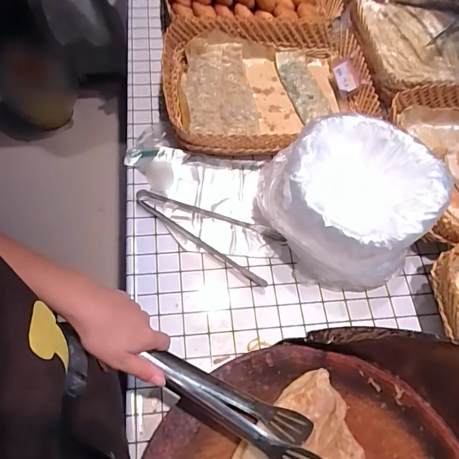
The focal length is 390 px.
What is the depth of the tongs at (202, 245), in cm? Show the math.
Opposite edges: (136, 202), (267, 282)
Physical size ≈ 28.0 cm
Size in pixels = √((267 − 136)² + (282 − 202)²) = 153 px
Distance from the camera = focal length × physical size / size in pixels = 390 × 28.0 / 153 = 71.4 cm
